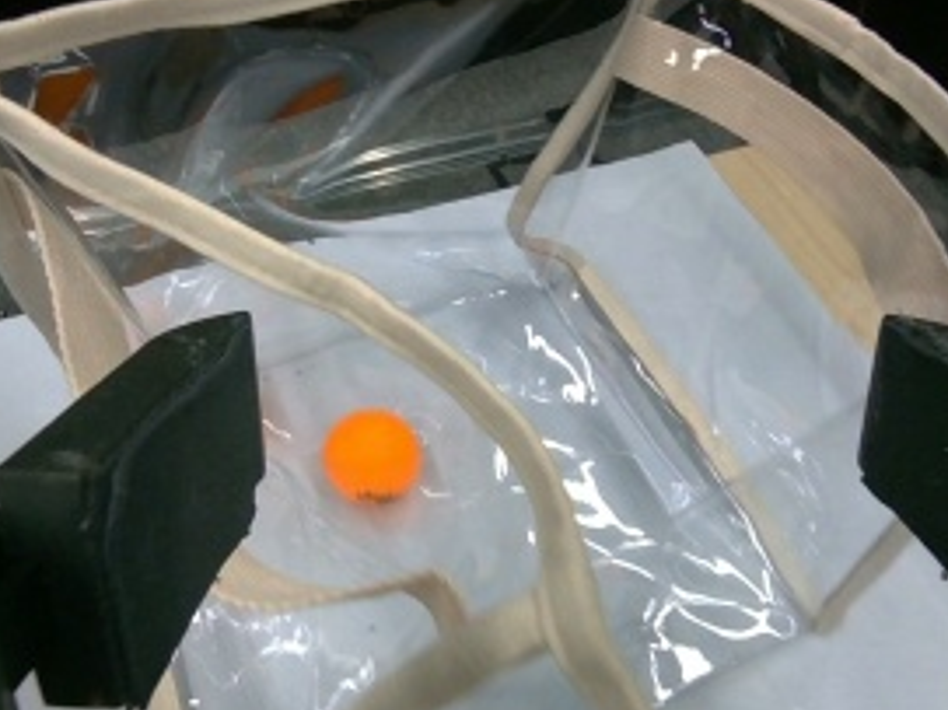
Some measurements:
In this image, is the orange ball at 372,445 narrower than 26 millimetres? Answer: no
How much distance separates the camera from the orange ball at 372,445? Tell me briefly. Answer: The distance from the camera to the orange ball at 372,445 is 30.5 centimetres.
